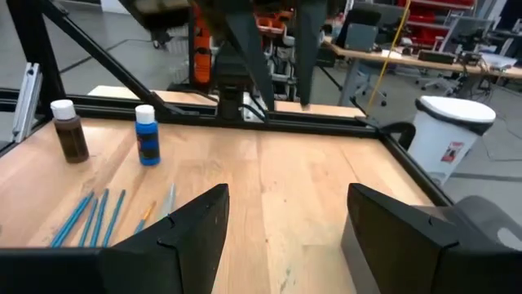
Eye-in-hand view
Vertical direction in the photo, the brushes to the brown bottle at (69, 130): up.
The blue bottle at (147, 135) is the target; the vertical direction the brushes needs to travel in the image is up.
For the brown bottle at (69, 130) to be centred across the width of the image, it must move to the right.
